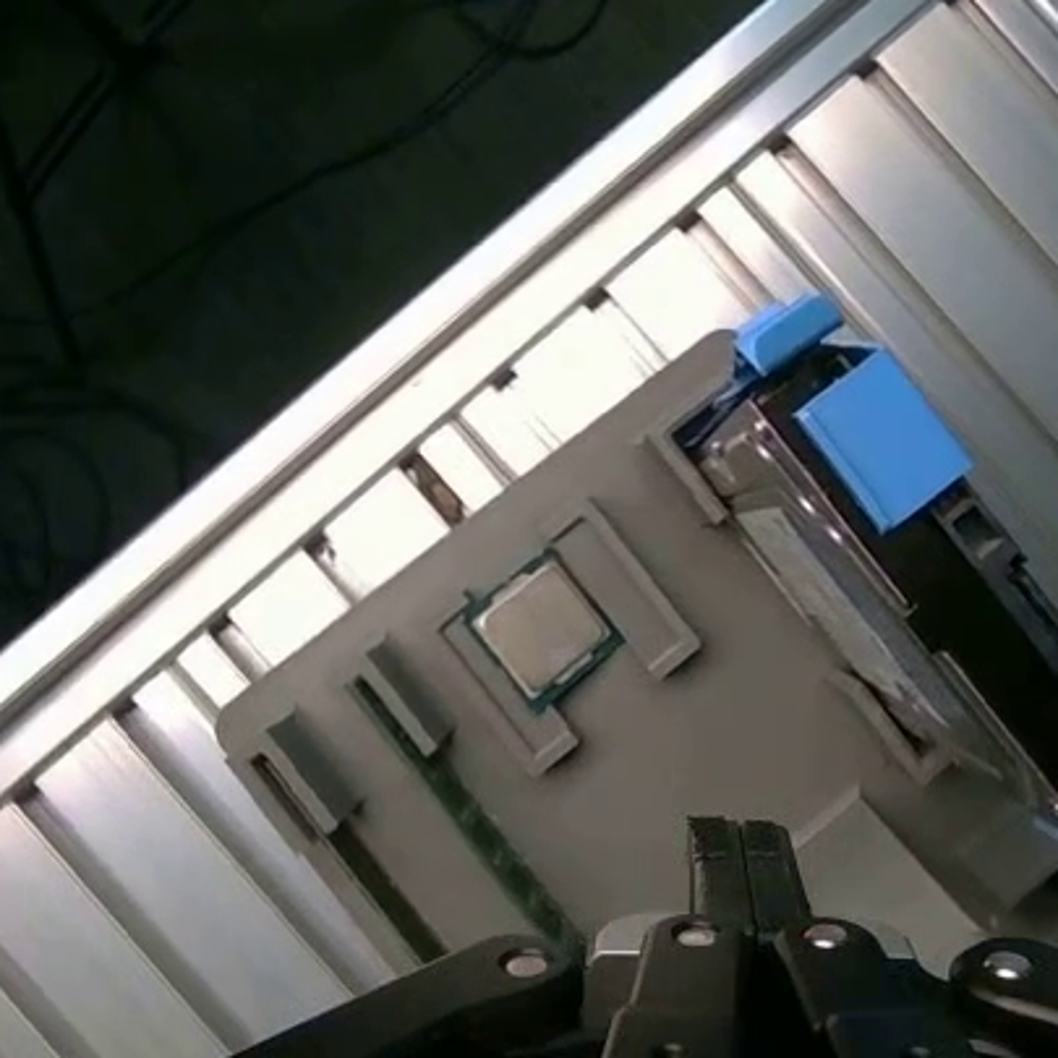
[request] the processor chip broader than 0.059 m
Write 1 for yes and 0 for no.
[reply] 0
